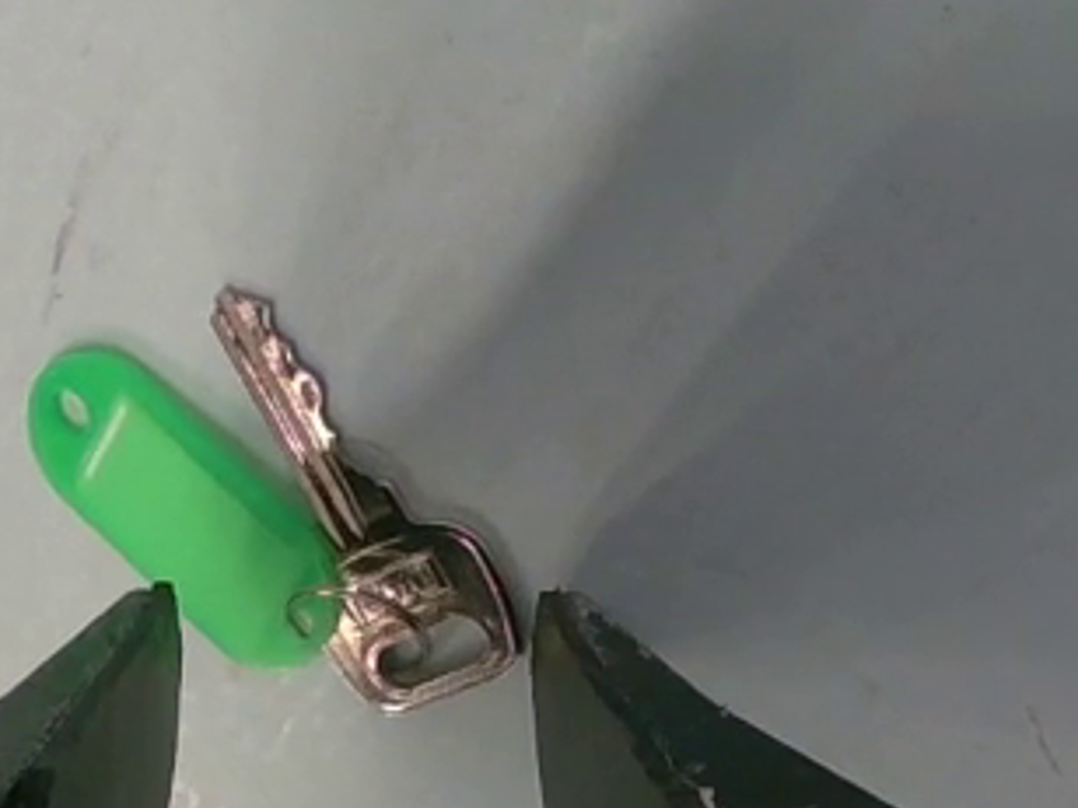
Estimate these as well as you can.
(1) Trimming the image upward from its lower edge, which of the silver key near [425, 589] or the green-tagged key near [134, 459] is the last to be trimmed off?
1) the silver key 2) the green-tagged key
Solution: 2)
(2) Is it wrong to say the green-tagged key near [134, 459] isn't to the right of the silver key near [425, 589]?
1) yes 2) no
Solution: 2)
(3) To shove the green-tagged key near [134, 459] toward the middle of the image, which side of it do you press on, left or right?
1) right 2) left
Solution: 2)
